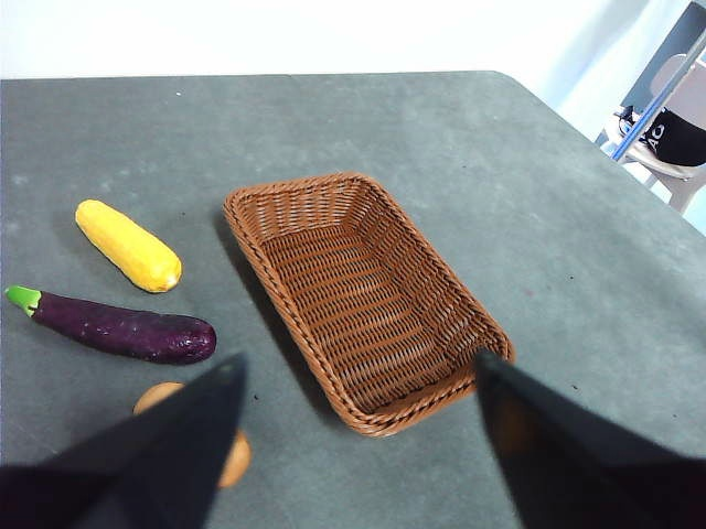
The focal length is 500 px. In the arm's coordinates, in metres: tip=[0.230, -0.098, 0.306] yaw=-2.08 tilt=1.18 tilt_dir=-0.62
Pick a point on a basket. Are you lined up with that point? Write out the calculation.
Basket: at (368, 304)
Where the gripper would land if lowered straight down: below the picture
Error right in the picture ≈ 0.085 m
Error up in the picture ≈ 0.285 m
Picture right, in the arm's axes = (cos(yaw), sin(yaw)) = (cos(-2.08), sin(-2.08)) = (-0.487, -0.873)
Picture up, in the arm's axes = (-sin(yaw), cos(yaw)) = (0.873, -0.487)
Move = error right · picture right + error up · picture up = 0.085 · (-0.487, -0.873) + 0.285 · (0.873, -0.487) = (0.207, -0.213) m
New position = tip + move = (0.230, -0.098) + (0.207, -0.213) = (0.437, -0.311) m
Distance to move = √(0.207² + (-0.213)²) = 0.297 m
Lined up (within 0.02 m)? 0.297 ≥ 0.02, so no
